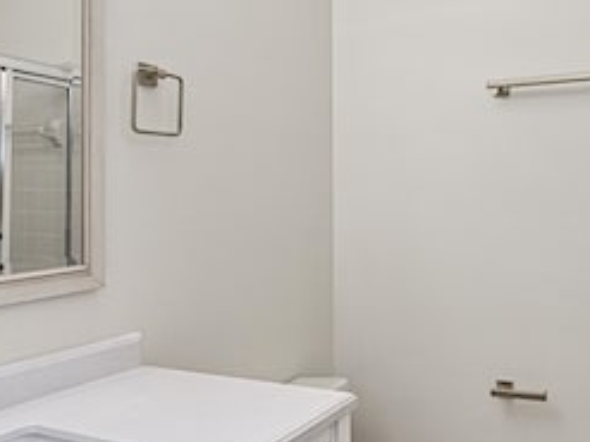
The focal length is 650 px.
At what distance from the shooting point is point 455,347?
209cm

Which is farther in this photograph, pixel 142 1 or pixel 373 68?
pixel 373 68

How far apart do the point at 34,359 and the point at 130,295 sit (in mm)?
255

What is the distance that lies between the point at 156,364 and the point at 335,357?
2.94 feet

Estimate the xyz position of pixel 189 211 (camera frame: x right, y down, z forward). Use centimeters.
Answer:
(-25, -3, 169)

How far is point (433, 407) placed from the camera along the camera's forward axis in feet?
7.00

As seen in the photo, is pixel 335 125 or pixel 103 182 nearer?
pixel 103 182

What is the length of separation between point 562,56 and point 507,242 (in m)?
0.60

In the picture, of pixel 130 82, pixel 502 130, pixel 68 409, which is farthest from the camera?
pixel 502 130

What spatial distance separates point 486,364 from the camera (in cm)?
203

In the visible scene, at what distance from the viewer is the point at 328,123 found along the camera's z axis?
2.29m

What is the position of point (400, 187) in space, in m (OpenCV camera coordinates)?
(0.37, -0.12, 2.18)

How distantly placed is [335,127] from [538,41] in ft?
2.52

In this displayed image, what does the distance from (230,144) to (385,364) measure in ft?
3.09

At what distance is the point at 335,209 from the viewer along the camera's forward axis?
2.31 metres

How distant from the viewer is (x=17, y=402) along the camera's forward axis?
1268 millimetres

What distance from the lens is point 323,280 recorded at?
2276 millimetres

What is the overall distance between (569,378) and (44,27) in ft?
5.47

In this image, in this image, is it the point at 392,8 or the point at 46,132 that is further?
the point at 392,8

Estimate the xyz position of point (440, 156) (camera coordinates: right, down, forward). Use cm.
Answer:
(49, -22, 209)

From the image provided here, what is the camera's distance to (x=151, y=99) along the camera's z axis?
1563mm

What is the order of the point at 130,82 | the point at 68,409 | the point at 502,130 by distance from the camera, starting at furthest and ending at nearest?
the point at 502,130 > the point at 130,82 > the point at 68,409

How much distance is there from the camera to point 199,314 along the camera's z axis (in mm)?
1712
